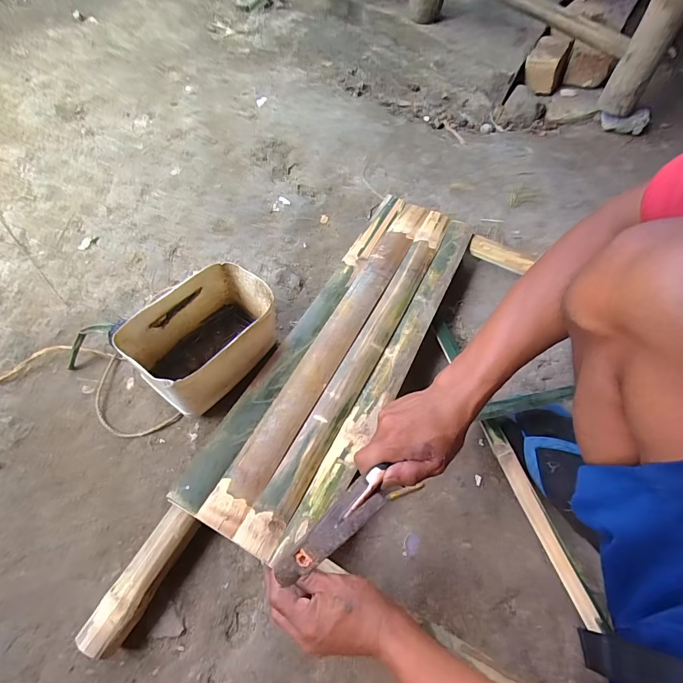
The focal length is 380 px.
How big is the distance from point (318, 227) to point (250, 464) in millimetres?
486

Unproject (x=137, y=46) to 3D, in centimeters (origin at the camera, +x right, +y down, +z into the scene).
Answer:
(-53.1, -76.5, 98.0)

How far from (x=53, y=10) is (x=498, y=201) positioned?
1.309 meters

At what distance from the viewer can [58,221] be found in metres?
0.711

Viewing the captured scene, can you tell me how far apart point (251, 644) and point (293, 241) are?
0.611 meters

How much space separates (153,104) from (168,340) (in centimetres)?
67.9

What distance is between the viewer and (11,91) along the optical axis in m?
0.866

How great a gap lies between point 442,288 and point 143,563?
1.793 feet

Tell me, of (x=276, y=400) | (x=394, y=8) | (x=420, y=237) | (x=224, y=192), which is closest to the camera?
(x=276, y=400)

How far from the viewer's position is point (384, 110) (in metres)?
0.958

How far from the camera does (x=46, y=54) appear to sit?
0.938 m

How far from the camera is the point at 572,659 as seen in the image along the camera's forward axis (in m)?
0.466

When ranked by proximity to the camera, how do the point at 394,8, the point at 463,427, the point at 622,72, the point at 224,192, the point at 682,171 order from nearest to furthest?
the point at 682,171, the point at 463,427, the point at 224,192, the point at 622,72, the point at 394,8

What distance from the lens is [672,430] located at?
247mm

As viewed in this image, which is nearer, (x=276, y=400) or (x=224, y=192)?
(x=276, y=400)

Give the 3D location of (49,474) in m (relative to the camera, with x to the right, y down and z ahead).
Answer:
(-0.386, 0.176, 0.499)

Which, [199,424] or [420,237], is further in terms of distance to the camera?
[420,237]

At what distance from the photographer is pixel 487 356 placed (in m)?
0.380

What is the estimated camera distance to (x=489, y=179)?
0.872 metres

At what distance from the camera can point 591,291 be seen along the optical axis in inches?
10.42

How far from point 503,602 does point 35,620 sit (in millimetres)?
556

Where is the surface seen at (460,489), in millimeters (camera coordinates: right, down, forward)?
(168, 210, 534)

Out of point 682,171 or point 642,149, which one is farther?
point 642,149
